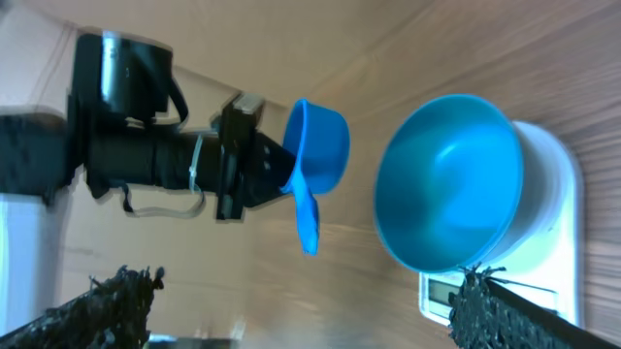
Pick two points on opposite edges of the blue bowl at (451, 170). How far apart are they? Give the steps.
Actual size ≈ 16.4 cm
Edge pixels: (448, 95), (448, 269)
Apparent size = 269 - 95 = 174 px
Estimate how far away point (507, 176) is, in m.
0.294
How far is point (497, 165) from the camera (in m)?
0.305
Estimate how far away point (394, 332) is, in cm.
41.4
